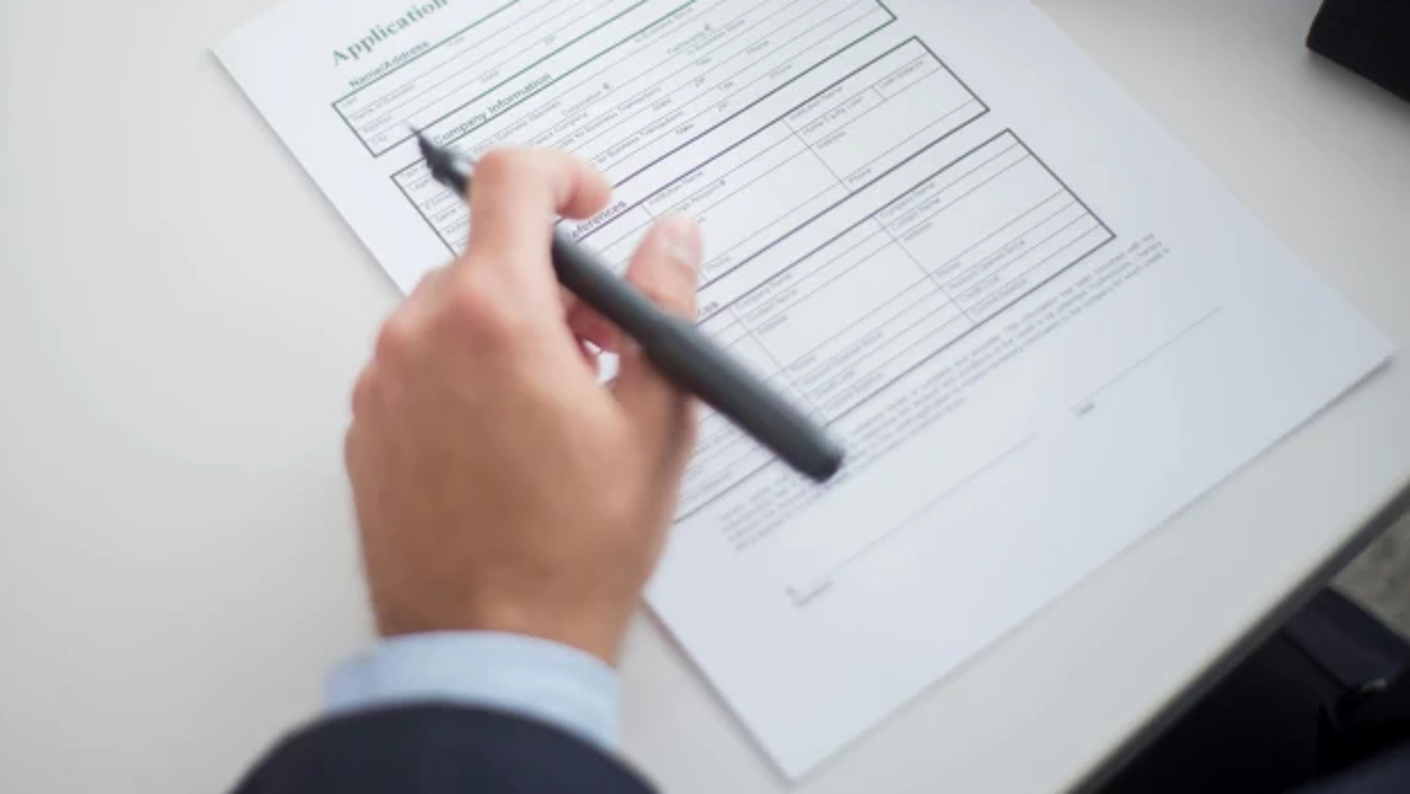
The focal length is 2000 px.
Q: Let me know whether the black pen exceeds 1.2 inches in width.
A: no
Q: Estimate the distance between the camera and the black pen. In inches, please. Round it.
A: Somewhere near 20 inches.
Q: If you measured the black pen with a tape, what would you get along its longest side? In inches, please. Round it.
A: 5 inches, roughly.
